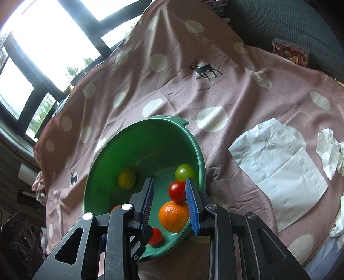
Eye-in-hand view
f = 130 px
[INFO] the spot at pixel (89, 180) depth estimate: 199 millimeters
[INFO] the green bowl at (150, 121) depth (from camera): 199 millimeters
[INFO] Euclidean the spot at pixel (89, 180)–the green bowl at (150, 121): 153 millimeters
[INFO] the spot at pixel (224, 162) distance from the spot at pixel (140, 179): 154 millimeters
